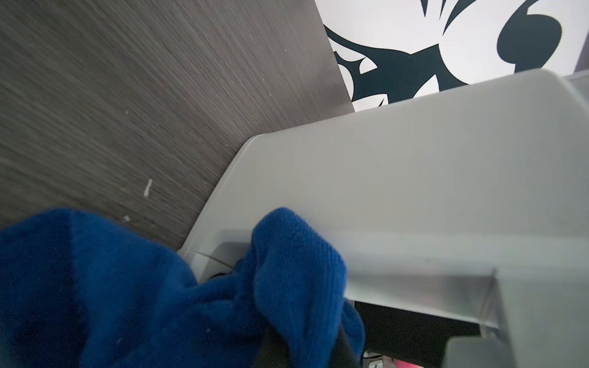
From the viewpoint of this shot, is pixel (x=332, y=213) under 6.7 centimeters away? No.
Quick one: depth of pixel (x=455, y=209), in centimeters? About 8.2 centimeters.
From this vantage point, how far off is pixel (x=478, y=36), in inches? About 14.0 inches.
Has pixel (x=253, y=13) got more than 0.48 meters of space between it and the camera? No.
